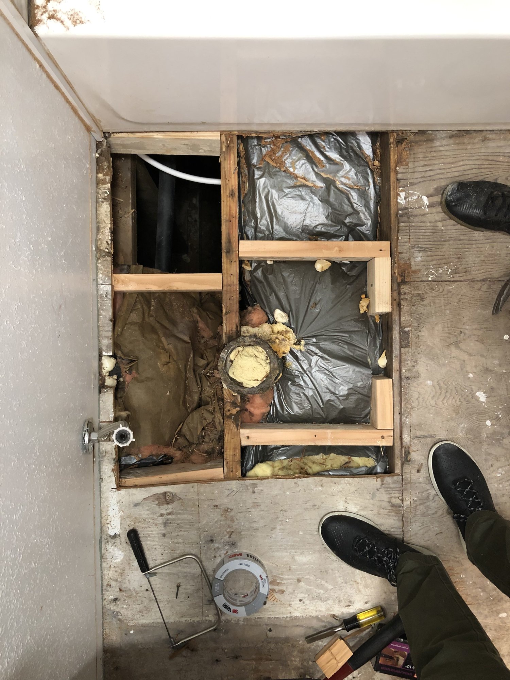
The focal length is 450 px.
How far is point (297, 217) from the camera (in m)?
0.96
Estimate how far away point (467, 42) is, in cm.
59.6
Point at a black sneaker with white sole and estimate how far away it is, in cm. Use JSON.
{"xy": [458, 482], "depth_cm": 90.2}
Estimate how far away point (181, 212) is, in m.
1.37
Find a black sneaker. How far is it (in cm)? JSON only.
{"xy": [362, 544], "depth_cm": 90.5}
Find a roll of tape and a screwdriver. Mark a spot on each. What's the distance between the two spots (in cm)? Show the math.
Roll of tape: at (240, 584), depth ≈ 93.7 cm
Screwdriver: at (350, 623), depth ≈ 92.6 cm
Offset across the image ≈ 24.1 cm
Depth offset = 93.7 - 92.6 = 1.1 cm
Straight-line distance = sqrt(offset across the image^2 + depth offset^2) = sqrt(24.1^2 + 1.1^2) = 24.1 cm
